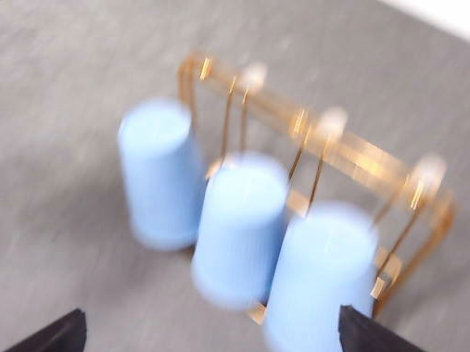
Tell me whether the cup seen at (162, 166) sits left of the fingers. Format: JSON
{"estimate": true}

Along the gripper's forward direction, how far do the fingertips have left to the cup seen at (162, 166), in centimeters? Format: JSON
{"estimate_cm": 19.7}

